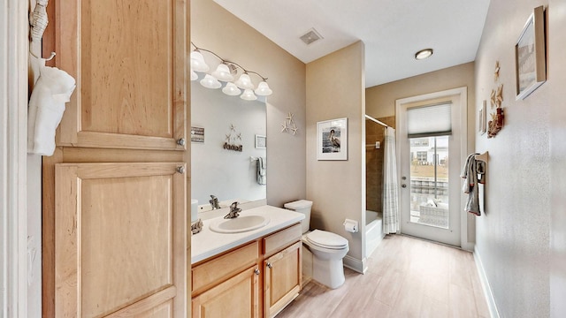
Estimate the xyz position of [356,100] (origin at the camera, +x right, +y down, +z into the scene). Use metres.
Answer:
(0.84, -0.67, 2.21)

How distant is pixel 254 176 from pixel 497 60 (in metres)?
2.21

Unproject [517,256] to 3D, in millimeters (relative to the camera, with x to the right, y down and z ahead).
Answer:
(1318, 548, 1095)

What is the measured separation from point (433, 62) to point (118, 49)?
347 cm

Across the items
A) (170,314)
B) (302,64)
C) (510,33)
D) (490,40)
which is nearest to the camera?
(170,314)

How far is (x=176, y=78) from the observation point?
85 centimetres

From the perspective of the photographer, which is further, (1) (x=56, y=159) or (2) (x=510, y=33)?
(2) (x=510, y=33)

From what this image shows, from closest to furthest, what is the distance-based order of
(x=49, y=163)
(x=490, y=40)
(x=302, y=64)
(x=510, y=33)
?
1. (x=49, y=163)
2. (x=510, y=33)
3. (x=490, y=40)
4. (x=302, y=64)

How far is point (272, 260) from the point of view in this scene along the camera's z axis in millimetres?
1486

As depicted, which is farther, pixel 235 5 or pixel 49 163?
pixel 235 5

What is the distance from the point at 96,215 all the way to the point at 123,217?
7cm

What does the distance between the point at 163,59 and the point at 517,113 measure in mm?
1858

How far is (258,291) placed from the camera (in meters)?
1.40

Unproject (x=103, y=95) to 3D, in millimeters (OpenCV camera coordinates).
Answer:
(-627, -220, 679)

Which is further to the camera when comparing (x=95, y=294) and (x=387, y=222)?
(x=387, y=222)

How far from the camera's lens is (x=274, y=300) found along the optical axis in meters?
1.53

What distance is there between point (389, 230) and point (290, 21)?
3123mm

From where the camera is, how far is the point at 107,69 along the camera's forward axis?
69 cm

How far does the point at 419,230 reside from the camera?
3127 mm

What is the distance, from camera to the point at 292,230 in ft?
5.46

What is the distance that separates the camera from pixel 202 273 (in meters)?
1.07

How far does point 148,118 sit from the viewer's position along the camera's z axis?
0.78 m

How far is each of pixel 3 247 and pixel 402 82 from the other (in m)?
4.07
